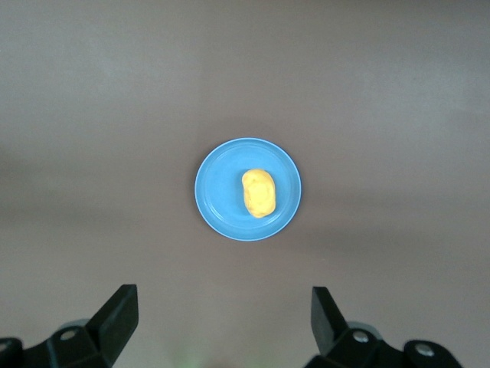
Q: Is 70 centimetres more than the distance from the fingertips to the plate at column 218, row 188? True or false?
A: true
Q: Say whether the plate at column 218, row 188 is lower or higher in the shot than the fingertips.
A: higher
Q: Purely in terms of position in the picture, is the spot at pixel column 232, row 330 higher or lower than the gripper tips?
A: lower
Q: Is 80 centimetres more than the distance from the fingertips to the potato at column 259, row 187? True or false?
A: true
